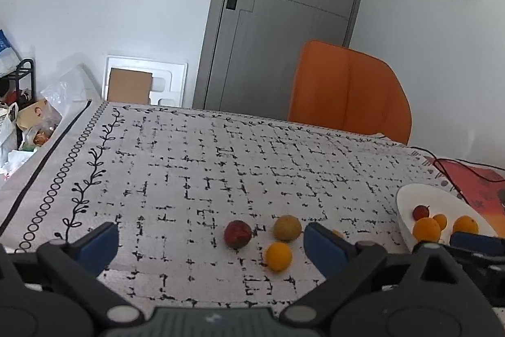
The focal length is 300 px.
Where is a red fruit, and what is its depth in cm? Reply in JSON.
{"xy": [236, 233], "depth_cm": 26.0}
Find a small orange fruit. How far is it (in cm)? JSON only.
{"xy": [279, 254], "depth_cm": 24.7}
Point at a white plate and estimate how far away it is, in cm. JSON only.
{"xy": [413, 194], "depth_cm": 35.1}
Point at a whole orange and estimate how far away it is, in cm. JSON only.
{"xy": [464, 224], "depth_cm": 29.7}
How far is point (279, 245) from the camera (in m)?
0.26
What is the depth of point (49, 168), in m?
0.31
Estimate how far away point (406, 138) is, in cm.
83.1
